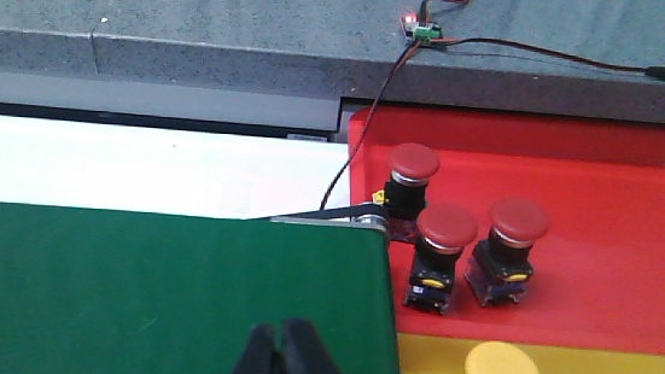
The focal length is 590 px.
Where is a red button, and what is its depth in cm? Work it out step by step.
Location: (445, 226)
Edges: (418, 226), (476, 226)
Apparent size = 476 − 418 = 58 px
True size ≈ 3.7 cm
Distance = focal length × true size ÷ apparent size = 590 × 3.7 ÷ 58 = 37.6 cm
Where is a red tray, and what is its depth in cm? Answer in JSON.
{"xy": [594, 173], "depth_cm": 54.9}
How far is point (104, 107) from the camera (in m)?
0.579
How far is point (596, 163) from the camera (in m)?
0.558
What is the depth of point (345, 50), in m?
0.512
